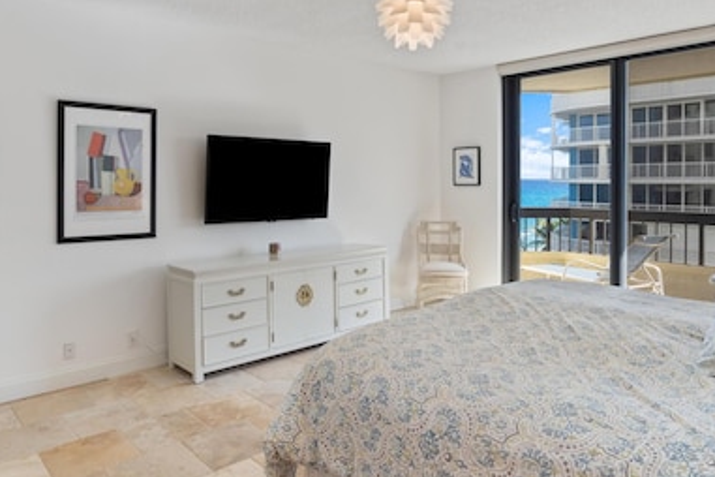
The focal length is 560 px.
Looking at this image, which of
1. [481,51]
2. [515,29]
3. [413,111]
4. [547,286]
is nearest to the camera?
[547,286]

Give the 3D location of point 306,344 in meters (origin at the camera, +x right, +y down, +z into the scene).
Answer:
(-0.39, 0.79, 4.34)

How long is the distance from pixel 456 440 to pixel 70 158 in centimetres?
304

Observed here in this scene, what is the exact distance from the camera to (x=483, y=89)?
537 centimetres

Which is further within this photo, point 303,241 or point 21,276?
point 303,241

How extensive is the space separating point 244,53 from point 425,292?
269cm

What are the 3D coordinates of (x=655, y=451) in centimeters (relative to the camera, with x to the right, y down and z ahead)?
(64, 45, 124)

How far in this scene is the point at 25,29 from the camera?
325 cm

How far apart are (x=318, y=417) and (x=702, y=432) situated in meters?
1.10

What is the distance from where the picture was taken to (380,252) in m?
4.73

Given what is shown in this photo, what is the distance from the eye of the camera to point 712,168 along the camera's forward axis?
4203 millimetres

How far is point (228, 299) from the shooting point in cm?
381

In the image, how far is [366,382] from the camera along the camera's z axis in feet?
5.90

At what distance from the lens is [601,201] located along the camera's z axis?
4846mm

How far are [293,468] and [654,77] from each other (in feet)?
13.4

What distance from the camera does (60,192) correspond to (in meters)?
3.47

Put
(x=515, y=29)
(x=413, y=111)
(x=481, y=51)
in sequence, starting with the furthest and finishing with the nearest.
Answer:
(x=413, y=111) → (x=481, y=51) → (x=515, y=29)

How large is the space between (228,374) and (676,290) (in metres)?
3.53

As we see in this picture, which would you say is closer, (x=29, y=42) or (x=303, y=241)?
(x=29, y=42)

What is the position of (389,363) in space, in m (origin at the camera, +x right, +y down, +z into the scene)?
(0.10, 0.39, 1.84)

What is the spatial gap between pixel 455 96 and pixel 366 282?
2241mm

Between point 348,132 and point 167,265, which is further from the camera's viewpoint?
point 348,132

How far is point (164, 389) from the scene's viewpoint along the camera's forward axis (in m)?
3.60
